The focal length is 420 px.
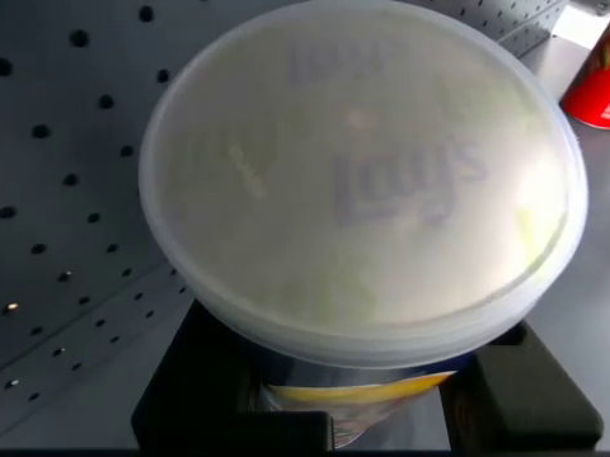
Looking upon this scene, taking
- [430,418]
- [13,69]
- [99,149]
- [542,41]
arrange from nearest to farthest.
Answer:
[13,69], [99,149], [430,418], [542,41]

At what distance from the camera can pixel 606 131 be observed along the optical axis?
411mm

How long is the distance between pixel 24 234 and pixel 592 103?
464 mm

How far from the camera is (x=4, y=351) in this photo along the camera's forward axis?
21.0 cm

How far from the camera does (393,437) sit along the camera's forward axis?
9.19 inches

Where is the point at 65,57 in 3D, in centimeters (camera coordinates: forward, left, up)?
(15.8, 9.1, 6.5)

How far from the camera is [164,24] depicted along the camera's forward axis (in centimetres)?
17.6

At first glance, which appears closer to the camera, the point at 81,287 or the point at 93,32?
the point at 93,32

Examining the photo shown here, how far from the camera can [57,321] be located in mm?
224

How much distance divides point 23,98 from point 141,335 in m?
0.169

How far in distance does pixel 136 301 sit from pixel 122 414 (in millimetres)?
66

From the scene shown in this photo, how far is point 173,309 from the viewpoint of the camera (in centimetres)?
28.5

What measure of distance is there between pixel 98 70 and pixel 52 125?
2.9cm

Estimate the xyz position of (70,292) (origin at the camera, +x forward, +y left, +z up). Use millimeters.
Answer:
(220, 125, -34)

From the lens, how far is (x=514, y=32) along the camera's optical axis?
43.5 centimetres

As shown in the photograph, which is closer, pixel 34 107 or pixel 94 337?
pixel 34 107

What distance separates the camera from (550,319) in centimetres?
28.1

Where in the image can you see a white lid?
(362, 178)
